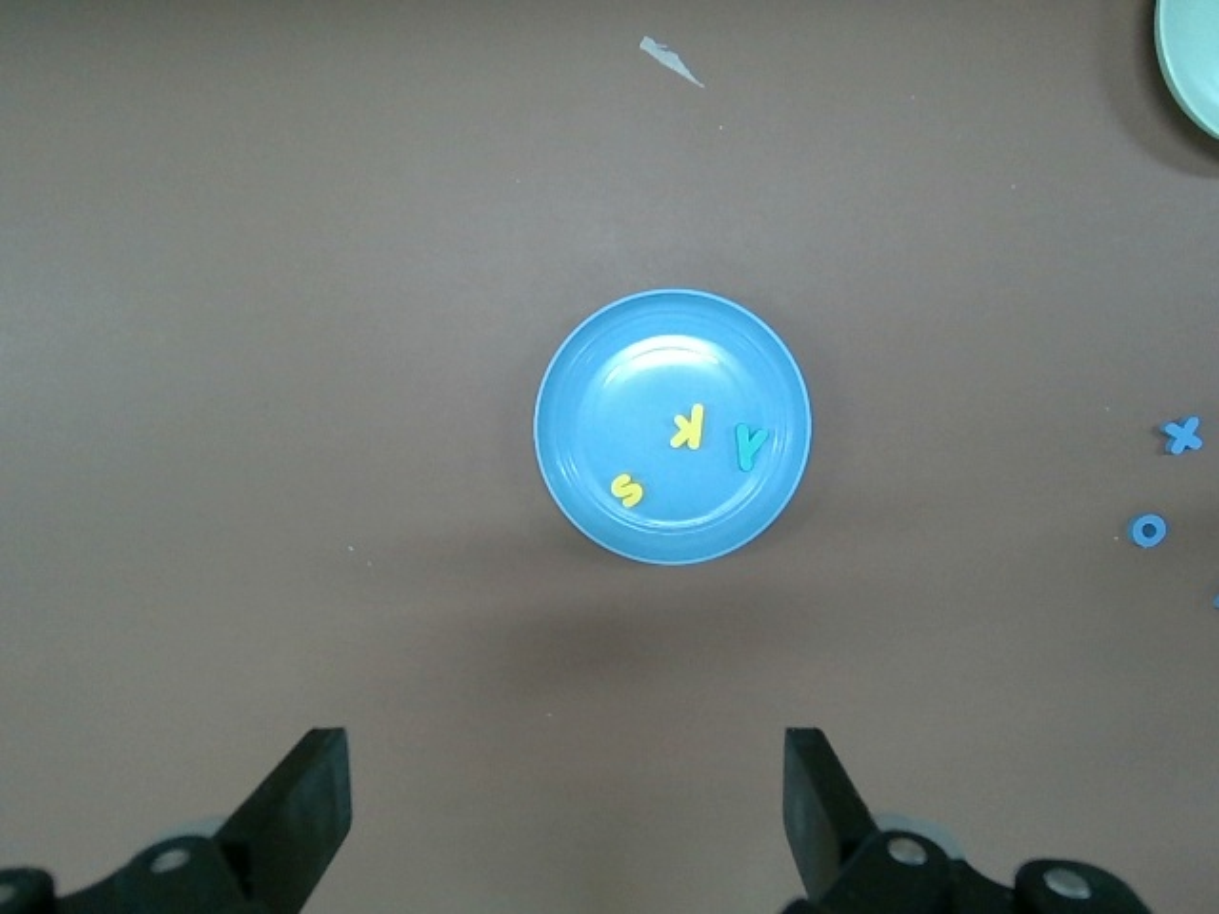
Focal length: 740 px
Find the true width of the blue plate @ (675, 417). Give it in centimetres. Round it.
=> About 20 cm.
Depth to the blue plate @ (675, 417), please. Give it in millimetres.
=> I'd say 543 mm.
